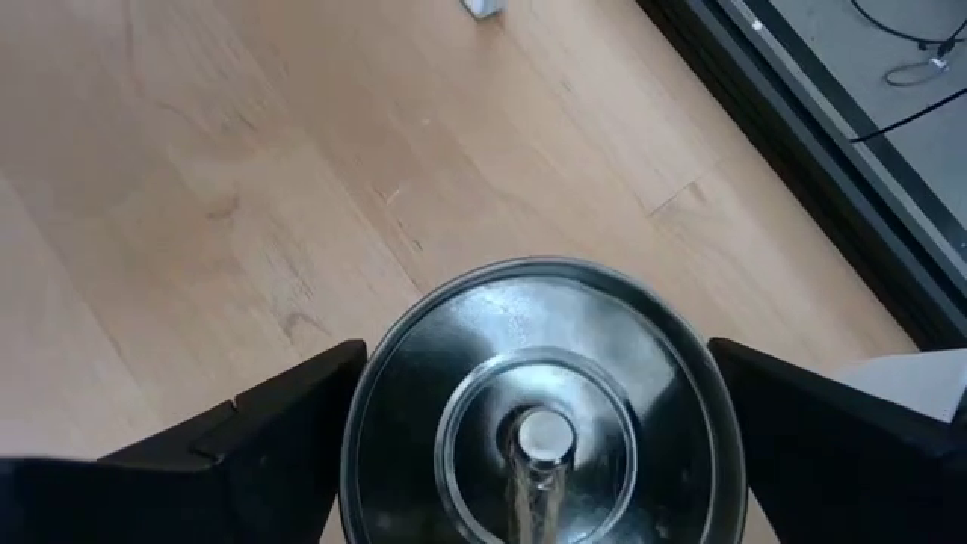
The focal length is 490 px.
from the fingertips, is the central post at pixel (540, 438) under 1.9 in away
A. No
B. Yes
B.
